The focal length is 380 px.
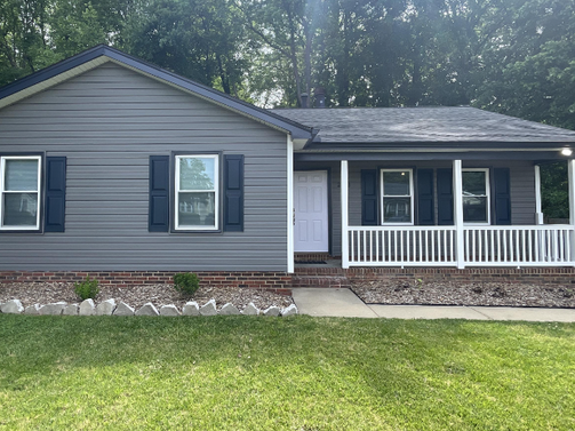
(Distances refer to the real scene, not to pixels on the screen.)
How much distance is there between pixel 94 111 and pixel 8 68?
20397 mm

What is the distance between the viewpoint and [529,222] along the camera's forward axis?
9360 millimetres

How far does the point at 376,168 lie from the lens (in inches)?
355

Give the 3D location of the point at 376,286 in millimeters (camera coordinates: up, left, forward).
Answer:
(-1317, -1647, 7339)

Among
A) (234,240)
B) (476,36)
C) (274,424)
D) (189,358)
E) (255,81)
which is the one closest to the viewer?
(274,424)

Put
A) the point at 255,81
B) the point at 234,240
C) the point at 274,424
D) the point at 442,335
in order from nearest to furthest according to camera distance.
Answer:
the point at 274,424 → the point at 442,335 → the point at 234,240 → the point at 255,81

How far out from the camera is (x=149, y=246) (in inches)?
260

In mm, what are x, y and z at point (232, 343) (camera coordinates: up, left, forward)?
(-1430, 630, 4269)

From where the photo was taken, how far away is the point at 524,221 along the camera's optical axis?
933 cm

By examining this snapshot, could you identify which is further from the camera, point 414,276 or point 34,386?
point 414,276

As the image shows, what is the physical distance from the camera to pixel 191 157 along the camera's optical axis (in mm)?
6697

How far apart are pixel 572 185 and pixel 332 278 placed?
516 cm

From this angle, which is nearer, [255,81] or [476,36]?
[476,36]

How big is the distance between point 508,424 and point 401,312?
2866 millimetres

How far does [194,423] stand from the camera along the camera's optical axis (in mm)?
2782

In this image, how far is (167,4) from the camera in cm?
1803

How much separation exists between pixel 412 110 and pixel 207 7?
1398 cm

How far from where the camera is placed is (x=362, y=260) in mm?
8043

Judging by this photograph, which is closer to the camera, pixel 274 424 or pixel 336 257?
pixel 274 424

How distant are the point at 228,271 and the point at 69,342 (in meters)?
2.96

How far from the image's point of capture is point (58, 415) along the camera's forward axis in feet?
9.13

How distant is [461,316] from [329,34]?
1959cm

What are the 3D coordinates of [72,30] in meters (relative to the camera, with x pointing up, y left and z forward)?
(10.05, 11.67, 18.91)
